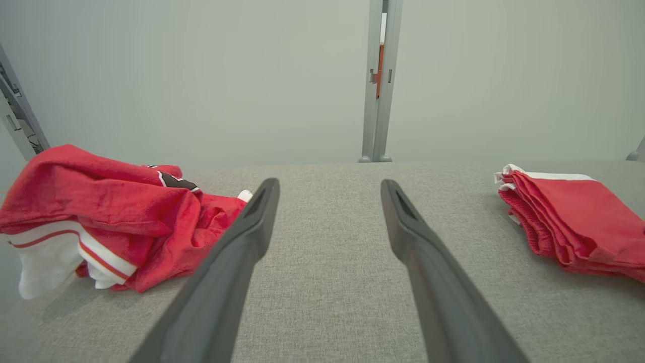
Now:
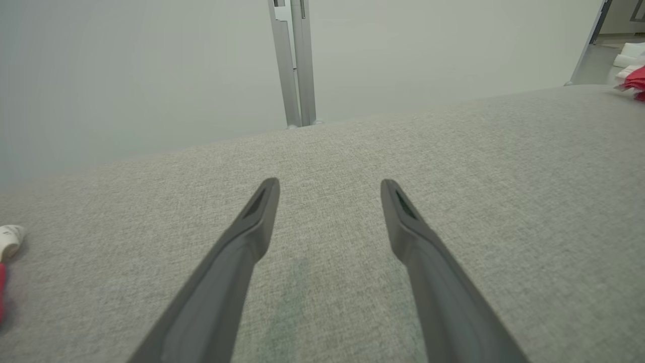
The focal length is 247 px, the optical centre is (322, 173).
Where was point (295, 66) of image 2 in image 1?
[376, 115]
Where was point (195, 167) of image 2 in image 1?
[325, 179]
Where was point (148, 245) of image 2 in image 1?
[315, 210]
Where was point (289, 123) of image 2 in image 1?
[363, 155]
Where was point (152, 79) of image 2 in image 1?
[278, 114]
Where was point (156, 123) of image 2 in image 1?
[272, 142]
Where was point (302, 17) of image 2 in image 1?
[388, 81]
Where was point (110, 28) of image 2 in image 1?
[262, 80]
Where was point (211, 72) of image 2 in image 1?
[316, 114]
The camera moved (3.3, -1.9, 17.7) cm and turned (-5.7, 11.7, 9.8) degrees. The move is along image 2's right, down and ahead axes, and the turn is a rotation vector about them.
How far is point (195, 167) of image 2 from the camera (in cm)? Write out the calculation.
Match in image 1: (325, 179)
Lens distortion: small
Without the rotation = (325, 179) rotated by (5.7, -11.7, -9.8) degrees = (273, 158)
Shift in x = 273 - 195 = 78 px
Pixels from centre = 273 - 322 = -49 px
Depth = (focal length * move right - pixels from centre * move ahead) / shift = (247 * 3.3 - (-49) * 17.7) / 78 = (815.1 - (-867.3)) / 78 = 1682.4 / 78 = 21.6 cm
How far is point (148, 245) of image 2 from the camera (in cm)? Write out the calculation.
Match in image 1: (315, 210)
Lens distortion: small
Without the rotation = (315, 210) rotated by (5.7, -11.7, -9.8) degrees = (269, 191)
Shift in x = 269 - 148 = 121 px
Pixels from centre = 269 - 322 = -53 px
Depth = (focal length * move right - pixels from centre * move ahead) / shift = (247 * 3.3 - (-53) * 17.7) / 121 = (815.1 - (-938.1)) / 121 = 1753.2 / 121 = 14.5 cm
